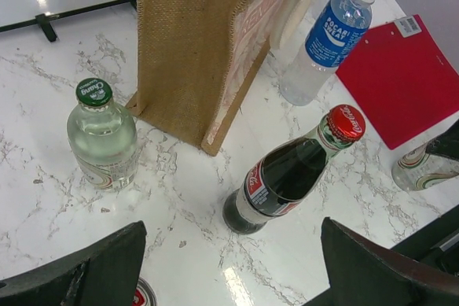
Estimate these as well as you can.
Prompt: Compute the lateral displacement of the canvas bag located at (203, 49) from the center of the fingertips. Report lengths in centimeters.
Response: It comes to 2.9 centimeters to the left.

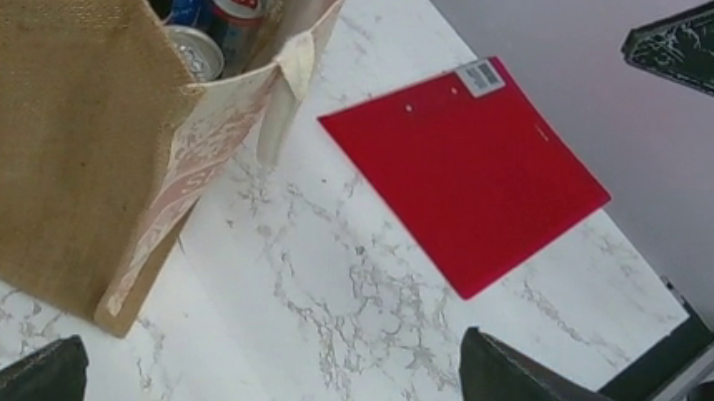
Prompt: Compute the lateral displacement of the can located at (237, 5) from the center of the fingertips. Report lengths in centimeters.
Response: It comes to 3.0 centimeters to the left.

